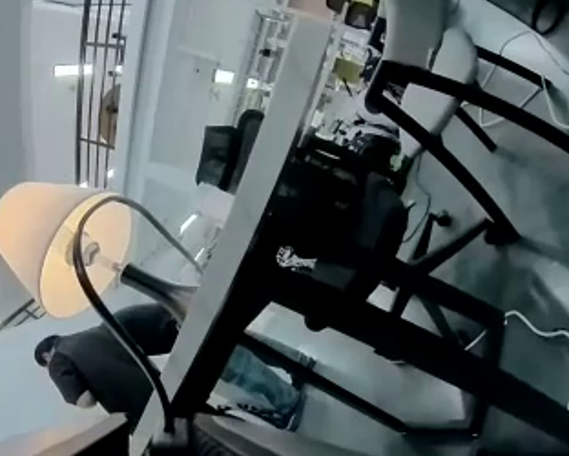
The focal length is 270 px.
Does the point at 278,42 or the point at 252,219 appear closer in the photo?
the point at 252,219

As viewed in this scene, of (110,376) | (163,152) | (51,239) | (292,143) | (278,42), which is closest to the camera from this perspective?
(292,143)

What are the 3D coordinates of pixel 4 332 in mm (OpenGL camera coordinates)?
(-2323, -846, -1419)

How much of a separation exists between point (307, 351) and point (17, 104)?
17.332 feet

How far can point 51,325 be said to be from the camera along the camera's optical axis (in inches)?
69.71

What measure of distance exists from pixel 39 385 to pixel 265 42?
12.424 feet

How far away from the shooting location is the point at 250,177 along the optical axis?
124 millimetres

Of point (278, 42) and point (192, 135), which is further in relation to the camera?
point (192, 135)

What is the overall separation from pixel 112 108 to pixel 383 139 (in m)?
3.283

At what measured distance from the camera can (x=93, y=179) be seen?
3.677 m

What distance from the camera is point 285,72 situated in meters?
0.114

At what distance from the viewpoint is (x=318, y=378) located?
74.0 centimetres

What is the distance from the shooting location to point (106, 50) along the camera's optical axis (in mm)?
2869

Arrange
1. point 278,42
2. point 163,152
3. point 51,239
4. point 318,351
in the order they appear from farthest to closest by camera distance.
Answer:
point 163,152 → point 278,42 → point 318,351 → point 51,239

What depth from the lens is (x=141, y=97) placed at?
9.511 feet

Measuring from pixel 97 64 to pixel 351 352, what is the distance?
4198mm

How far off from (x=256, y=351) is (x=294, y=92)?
696mm

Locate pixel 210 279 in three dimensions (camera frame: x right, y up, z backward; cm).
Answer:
(-3.5, -2.5, -13.4)

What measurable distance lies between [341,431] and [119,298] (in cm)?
419.9

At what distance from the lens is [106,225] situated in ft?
1.201

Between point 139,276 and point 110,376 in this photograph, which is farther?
point 110,376

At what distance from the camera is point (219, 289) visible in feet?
0.445

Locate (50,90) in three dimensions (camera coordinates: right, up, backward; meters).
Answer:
(-3.452, 2.523, -3.316)
